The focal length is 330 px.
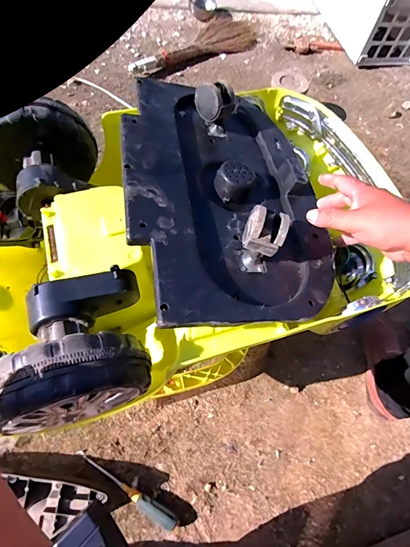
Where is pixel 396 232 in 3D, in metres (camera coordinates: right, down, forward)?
(0.199, -0.042, 0.338)

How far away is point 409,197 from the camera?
3.488 feet

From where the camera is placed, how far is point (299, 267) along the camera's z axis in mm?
426

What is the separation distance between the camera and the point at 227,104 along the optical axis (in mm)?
495

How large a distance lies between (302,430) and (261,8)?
1733mm

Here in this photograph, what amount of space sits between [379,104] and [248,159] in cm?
111.6

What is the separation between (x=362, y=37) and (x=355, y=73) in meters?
0.153

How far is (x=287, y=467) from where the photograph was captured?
698 mm

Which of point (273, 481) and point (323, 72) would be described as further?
point (323, 72)

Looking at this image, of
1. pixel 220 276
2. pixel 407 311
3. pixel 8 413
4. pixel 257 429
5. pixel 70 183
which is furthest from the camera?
pixel 407 311

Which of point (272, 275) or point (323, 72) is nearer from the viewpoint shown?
point (272, 275)

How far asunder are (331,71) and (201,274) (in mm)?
1384

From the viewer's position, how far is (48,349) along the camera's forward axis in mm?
309

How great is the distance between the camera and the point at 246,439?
2.347ft

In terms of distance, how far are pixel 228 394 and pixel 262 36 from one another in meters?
1.467

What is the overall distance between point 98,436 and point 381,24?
64.83 inches

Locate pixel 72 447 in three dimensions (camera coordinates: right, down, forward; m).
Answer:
(-0.277, 0.363, 0.681)

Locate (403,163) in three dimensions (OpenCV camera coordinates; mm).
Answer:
(714, -397, 1177)

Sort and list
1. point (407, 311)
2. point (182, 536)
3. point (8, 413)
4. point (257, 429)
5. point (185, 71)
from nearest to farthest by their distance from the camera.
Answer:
point (8, 413), point (182, 536), point (257, 429), point (407, 311), point (185, 71)

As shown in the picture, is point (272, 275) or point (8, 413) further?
point (272, 275)

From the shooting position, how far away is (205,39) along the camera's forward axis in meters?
1.300

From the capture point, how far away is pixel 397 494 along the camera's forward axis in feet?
2.243

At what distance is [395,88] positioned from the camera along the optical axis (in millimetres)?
1324
